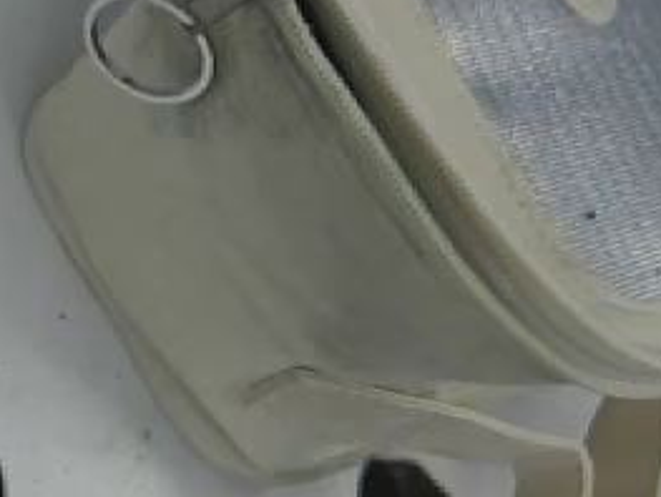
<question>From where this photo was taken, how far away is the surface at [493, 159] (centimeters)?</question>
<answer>24.4 centimeters</answer>
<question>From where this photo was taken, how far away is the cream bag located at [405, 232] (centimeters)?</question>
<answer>23.5 centimeters</answer>
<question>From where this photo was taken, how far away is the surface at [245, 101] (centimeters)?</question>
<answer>24.7 centimeters</answer>
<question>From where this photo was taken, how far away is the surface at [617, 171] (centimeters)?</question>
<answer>26.2 centimeters</answer>
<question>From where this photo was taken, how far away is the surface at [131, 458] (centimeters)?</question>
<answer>32.9 centimeters</answer>
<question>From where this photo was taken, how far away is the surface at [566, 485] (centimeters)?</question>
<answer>32.0 centimeters</answer>
